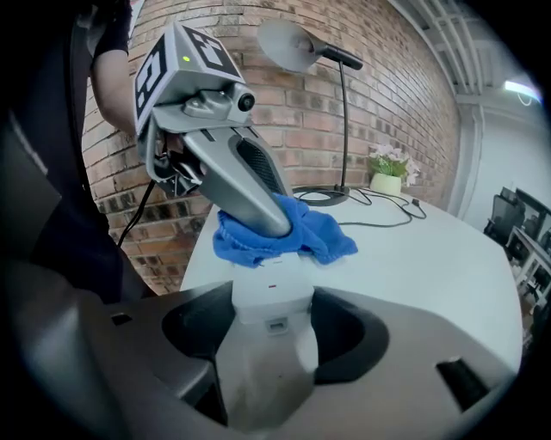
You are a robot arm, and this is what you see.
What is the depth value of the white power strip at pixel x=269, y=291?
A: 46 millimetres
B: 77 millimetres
B

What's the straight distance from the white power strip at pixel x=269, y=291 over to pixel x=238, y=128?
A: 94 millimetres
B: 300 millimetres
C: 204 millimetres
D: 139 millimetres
D

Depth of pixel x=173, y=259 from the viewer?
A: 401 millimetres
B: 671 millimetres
A

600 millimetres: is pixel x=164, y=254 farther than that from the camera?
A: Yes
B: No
B

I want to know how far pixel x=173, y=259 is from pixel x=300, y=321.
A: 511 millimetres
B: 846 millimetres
A

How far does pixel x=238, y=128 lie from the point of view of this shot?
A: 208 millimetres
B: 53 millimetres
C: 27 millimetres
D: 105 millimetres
D

